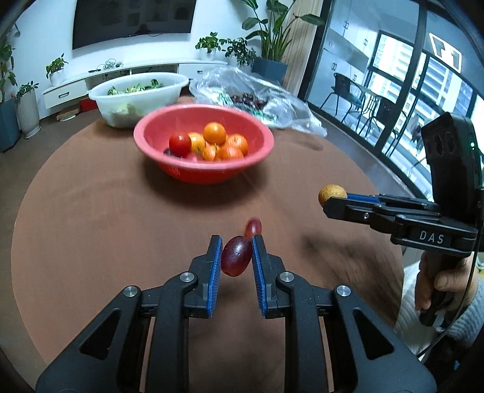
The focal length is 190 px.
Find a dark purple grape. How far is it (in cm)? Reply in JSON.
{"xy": [236, 257], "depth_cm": 11.5}
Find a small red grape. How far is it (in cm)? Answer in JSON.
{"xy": [253, 228], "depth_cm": 19.4}
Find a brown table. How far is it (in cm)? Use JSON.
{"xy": [91, 212], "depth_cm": 18.1}
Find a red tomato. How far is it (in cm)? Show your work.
Position in the image: (180, 144)
Edge pixels: (168, 145), (191, 145)
Size in the image = 191 − 168 = 23 px
Physical size ≈ 3.0 cm
Depth = focal length × physical size / size in the image = 190 × 3.0 / 23 = 24.8 cm
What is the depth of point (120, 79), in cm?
35.9
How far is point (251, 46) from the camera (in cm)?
185.3
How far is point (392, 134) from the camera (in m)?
1.623
